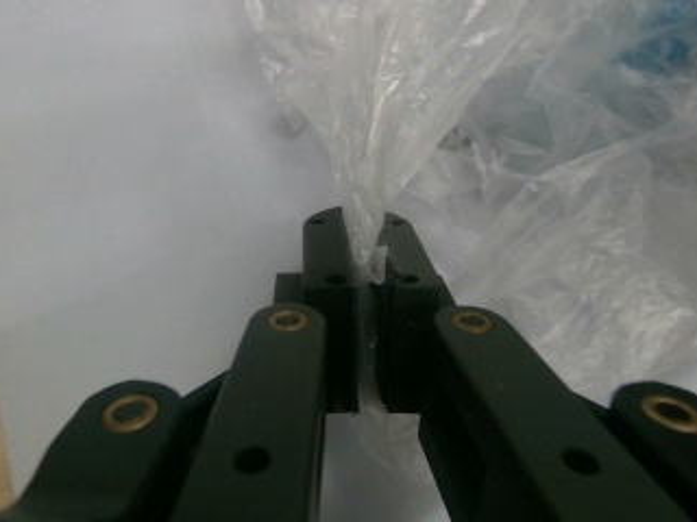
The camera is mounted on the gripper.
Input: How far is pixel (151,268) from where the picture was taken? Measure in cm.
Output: 10.2 centimeters.
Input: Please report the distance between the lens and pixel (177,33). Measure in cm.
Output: 12.8 centimeters.
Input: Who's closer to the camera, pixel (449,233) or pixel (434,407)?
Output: Pixel (434,407).
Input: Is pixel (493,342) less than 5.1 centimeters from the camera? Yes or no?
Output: No.
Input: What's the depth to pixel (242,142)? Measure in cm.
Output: 12.1 centimeters.
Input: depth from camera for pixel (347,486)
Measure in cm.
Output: 9.1 centimeters.
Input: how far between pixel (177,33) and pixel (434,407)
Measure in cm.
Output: 11.8 centimeters.
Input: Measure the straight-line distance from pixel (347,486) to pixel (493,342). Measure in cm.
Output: 4.3 centimeters.
